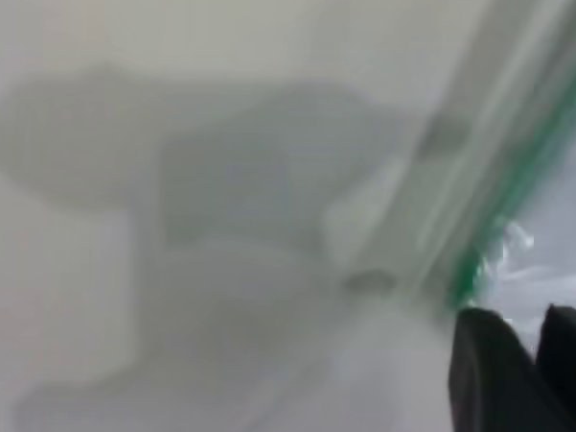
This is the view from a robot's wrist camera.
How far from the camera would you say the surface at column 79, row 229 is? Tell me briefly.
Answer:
About 15.7 cm.
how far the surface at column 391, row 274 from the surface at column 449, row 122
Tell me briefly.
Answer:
Close to 4.8 cm.
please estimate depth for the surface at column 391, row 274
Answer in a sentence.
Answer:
Its depth is about 17.5 cm.
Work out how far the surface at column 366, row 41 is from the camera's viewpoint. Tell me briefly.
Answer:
Close to 16.5 cm.
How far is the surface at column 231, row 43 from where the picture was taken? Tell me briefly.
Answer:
Maybe 15.9 cm.
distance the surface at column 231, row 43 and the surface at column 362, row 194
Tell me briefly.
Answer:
~5.6 cm
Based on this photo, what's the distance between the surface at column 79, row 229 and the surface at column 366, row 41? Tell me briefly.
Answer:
Straight line: 9.4 cm.
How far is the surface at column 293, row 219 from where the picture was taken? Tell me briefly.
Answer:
Maybe 16.8 cm.
